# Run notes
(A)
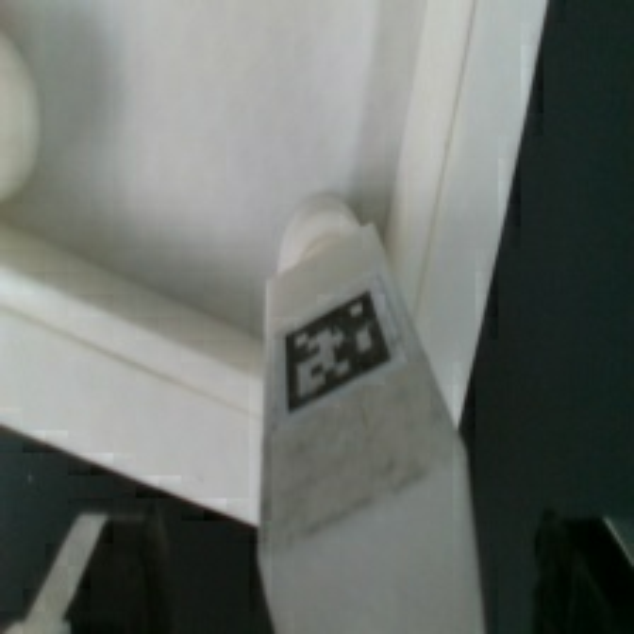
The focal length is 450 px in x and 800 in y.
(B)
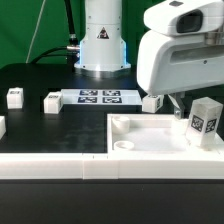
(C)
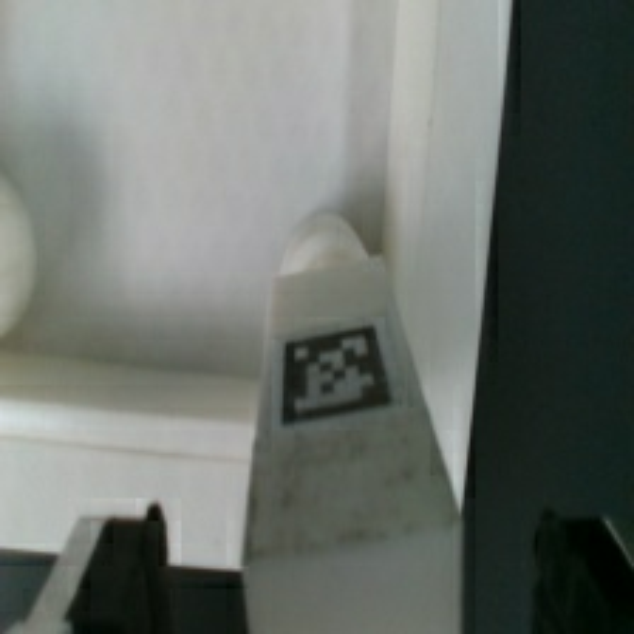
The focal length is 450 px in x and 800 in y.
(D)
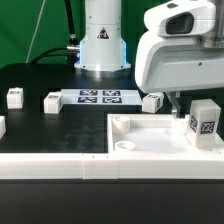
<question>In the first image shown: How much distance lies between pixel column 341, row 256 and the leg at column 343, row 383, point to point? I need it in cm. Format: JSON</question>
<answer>{"value_cm": 3.5}</answer>
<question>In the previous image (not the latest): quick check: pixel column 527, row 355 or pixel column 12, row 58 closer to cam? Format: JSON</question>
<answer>{"value": "pixel column 12, row 58"}</answer>
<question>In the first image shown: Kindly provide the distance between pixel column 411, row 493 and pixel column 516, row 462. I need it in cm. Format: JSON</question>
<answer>{"value_cm": 13.5}</answer>
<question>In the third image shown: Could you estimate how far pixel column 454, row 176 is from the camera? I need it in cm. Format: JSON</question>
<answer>{"value_cm": 12.7}</answer>
